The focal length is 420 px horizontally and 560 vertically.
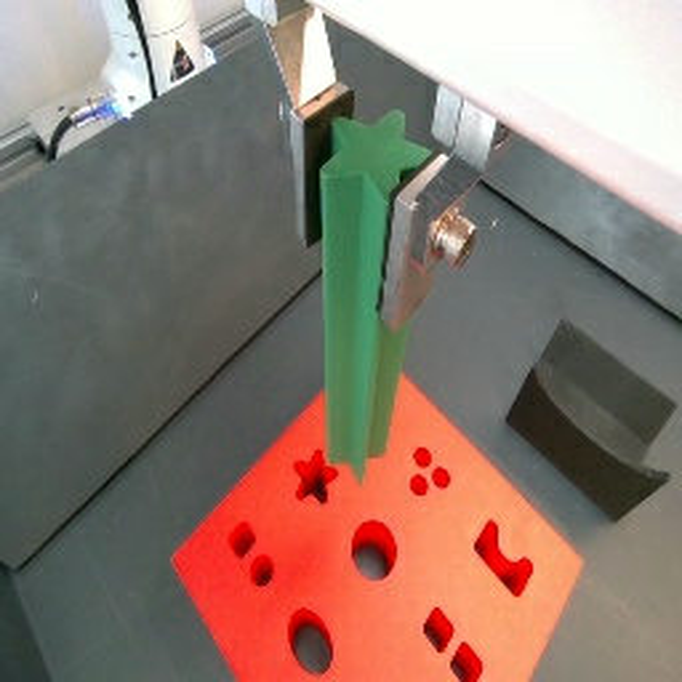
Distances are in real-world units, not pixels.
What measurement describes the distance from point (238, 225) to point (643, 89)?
42.7cm

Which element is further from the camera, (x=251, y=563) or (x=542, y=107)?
(x=251, y=563)

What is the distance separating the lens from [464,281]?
51.7 centimetres

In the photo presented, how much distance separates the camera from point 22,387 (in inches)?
13.91

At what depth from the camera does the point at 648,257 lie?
492 mm

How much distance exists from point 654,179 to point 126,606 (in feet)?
1.343

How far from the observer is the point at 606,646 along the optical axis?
33.8 centimetres

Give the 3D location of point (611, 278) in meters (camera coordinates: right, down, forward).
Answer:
(0.351, -0.062, 0.521)

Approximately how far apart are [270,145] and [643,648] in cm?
50.0

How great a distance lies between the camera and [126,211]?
1.290 ft

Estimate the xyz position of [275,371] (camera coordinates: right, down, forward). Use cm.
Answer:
(-6.2, 2.3, 45.7)

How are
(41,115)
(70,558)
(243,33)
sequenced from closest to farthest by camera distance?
1. (70,558)
2. (41,115)
3. (243,33)

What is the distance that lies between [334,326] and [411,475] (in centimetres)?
21.8

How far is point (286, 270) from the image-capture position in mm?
487

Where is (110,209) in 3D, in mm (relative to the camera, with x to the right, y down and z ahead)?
(-207, -94, 386)

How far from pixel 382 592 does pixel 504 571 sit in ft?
0.341

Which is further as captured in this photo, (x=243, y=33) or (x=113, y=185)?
(x=243, y=33)

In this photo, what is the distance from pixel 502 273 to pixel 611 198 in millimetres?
146

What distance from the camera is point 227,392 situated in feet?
1.459

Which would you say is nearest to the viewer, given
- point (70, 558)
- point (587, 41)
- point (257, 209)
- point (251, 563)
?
point (587, 41)

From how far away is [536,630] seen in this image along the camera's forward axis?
0.298m

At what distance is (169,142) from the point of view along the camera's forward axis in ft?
1.352

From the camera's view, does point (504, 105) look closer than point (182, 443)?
Yes
